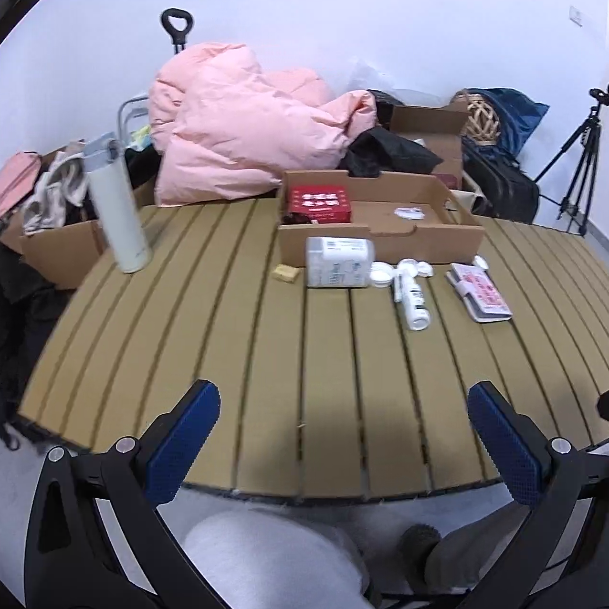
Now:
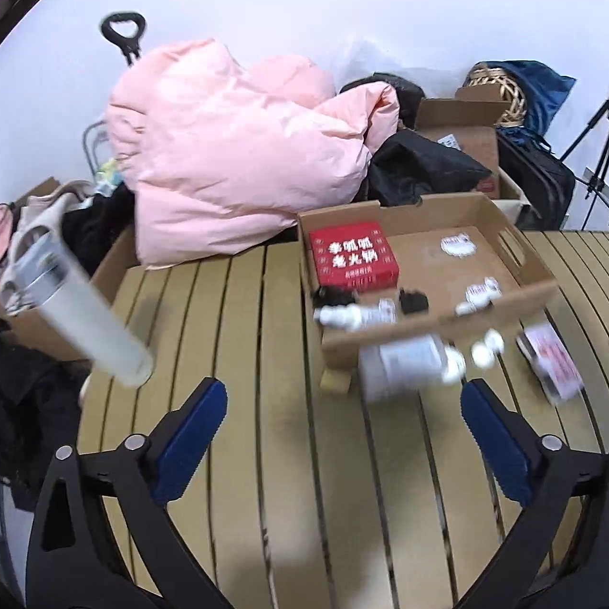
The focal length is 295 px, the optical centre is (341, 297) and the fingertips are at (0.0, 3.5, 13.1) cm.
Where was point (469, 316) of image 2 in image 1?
[398, 236]
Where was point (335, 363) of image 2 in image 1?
[288, 258]
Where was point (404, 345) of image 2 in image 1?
[341, 239]
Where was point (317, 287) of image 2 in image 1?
[287, 217]
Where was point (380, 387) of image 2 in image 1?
[317, 264]
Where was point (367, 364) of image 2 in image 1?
[309, 243]
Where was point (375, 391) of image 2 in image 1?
[314, 268]
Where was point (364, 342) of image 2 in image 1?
[310, 234]
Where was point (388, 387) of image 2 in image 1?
[323, 263]
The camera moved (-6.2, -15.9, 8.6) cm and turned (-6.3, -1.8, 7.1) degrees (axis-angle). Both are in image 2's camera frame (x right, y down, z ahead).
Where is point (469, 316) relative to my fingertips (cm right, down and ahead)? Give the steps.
Match in image 1: (398, 236)
Lens distortion: small
Without the rotation = (398, 236) rotated by (6.3, 1.8, -7.1) degrees = (399, 193)
Disparity in y = 193 - 316 = -123 px
Pixels from centre = 193 - 297 = -104 px
Depth = (focal length * move down - pixels from centre * move ahead) / disparity = (295 * (-15.9) - (-104) * 8.6) / (-123) = (-4690.5 - (-894.4)) / (-123) = -3796.1 / (-123) = 30.9 cm
Right of the camera ≈ 14.3 cm
Down from the camera ≈ 2.1 cm
Offset = (right, down, depth) - fingertips = (14.3, 2.1, 30.9) - (0.0, 3.5, 13.1) = (14.3, -1.4, 17.8) cm
Between the fingers? no
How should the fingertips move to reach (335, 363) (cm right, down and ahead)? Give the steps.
Match in image 1: (288, 258)
Lens distortion: small
Without the rotation = (288, 258) rotated by (6.3, 1.8, -7.1) degrees = (290, 231)
Disparity in y = 231 - 363 = -132 px
Pixels from centre = 231 - 297 = -66 px
Depth = (focal length * move down - pixels from centre * move ahead) / disparity = (295 * (-15.9) - (-66) * 8.6) / (-132) = (-4690.5 - (-567.6)) / (-132) = -4122.9 / (-132) = 31.2 cm
Right of the camera = (x - centre x) * depth / focal length = (335 - 341) * 31.2 / 295 = -0.6 cm
Down from the camera = (y - centre y) * depth / focal length = (363 - 297) * 31.2 / 295 = 7.0 cm
Offset = (right, down, depth) - fingertips = (-0.6, 7.0, 31.2) - (0.0, 3.5, 13.1) = (-0.6, 3.5, 18.1) cm
Between the fingers? no
